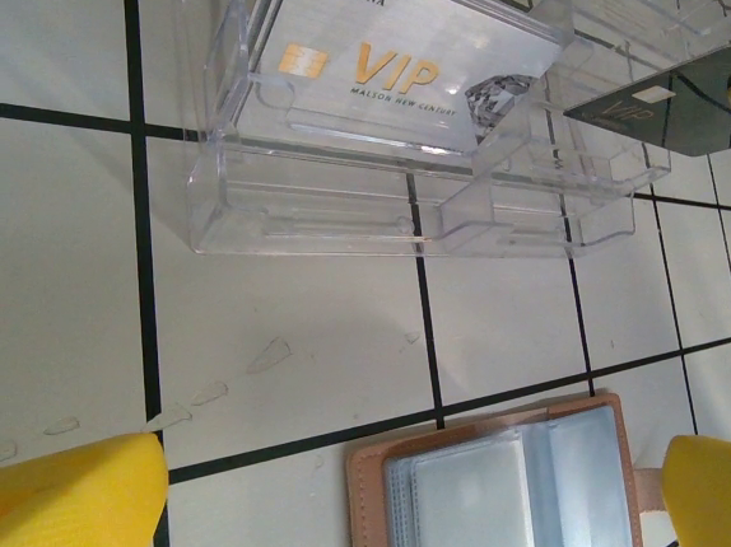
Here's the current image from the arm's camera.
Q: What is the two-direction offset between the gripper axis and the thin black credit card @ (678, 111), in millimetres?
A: 87 mm to the right, 48 mm up.
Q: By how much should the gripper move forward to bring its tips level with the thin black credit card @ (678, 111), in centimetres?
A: 10.2 cm.
